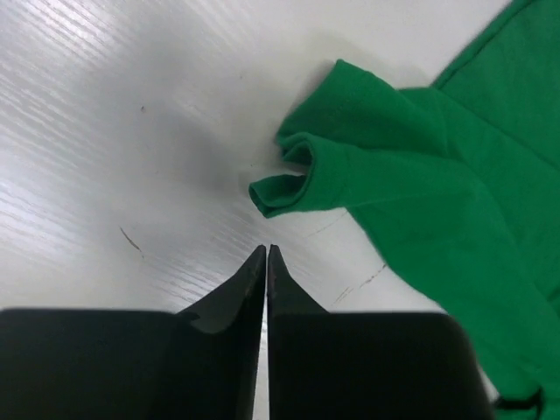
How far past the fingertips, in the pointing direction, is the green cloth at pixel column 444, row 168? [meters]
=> About 0.045 meters.
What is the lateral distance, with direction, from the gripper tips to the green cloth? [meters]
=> Right by 0.088 meters.
